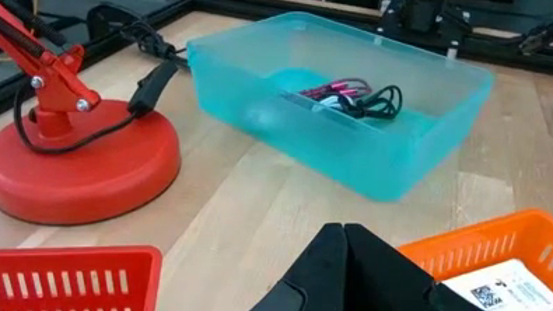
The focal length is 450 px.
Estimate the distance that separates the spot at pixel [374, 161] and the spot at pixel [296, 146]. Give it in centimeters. 8.0 centimeters
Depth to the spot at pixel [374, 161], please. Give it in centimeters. 34.6 centimeters
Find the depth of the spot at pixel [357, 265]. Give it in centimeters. 8.3 centimeters
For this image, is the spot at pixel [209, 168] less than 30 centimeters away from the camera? no
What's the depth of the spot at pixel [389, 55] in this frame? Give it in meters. 0.501 meters
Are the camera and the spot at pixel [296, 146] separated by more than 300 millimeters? yes
